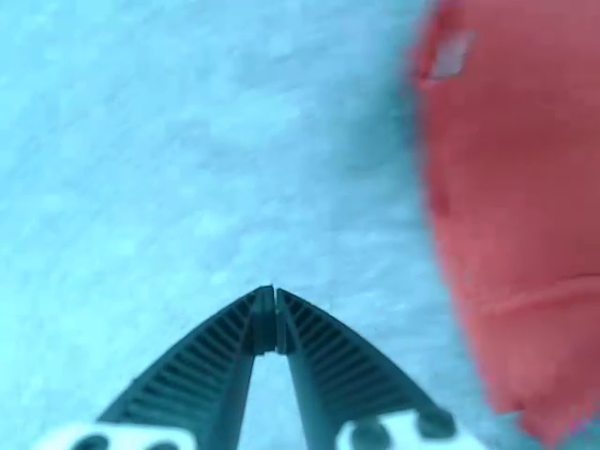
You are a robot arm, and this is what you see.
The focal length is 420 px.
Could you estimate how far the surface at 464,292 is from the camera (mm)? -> I'd say 213 mm.
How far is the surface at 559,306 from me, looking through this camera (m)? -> 0.211 m or so.
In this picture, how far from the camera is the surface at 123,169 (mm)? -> Depth: 215 mm.
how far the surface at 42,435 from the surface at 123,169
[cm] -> Roughly 16.9 cm.
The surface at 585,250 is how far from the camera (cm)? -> Maybe 20.4 cm.
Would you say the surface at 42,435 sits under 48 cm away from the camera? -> yes
